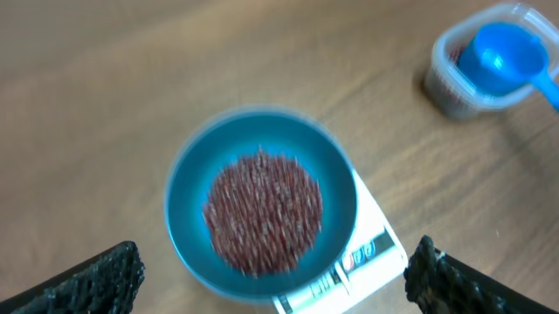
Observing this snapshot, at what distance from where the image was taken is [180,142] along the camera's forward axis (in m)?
0.370

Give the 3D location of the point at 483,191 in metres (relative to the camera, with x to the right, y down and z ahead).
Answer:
(0.259, 0.043, 0.359)

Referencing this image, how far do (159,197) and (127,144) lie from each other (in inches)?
3.42

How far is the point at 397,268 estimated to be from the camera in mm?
311

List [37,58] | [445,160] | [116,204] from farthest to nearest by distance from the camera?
[37,58] > [445,160] > [116,204]

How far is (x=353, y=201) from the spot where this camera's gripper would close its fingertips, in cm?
17.7

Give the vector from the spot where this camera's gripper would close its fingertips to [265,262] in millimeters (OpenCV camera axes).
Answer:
(-13, 68, 179)

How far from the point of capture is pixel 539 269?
0.329 meters

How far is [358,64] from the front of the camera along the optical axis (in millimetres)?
421

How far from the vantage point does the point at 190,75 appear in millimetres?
405

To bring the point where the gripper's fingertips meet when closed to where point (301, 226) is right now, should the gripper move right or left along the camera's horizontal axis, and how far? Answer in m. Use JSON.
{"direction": "right", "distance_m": 0.022}

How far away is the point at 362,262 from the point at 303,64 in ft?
0.920

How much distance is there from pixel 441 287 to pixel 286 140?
0.235 m

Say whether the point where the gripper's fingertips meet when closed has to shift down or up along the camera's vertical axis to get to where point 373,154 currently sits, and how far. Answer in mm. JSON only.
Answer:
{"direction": "up", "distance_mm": 37}

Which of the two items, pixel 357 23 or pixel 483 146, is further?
pixel 357 23

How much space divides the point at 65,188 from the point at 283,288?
29.2 cm

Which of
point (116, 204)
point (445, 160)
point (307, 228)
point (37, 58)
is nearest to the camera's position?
point (307, 228)

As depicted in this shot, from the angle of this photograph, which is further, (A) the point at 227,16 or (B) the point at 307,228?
(A) the point at 227,16

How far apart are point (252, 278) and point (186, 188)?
10.7 centimetres

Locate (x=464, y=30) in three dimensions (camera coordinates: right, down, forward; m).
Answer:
(0.234, -0.163, 0.358)

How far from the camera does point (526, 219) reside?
34.8 centimetres

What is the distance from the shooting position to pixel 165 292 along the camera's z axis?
30.8 centimetres

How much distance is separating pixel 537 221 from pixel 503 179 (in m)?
0.060

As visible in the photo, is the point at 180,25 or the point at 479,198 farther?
the point at 180,25

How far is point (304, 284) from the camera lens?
24.1 centimetres

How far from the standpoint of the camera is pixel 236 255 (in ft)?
0.913

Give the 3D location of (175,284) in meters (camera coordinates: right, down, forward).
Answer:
(-0.117, 0.141, 0.311)
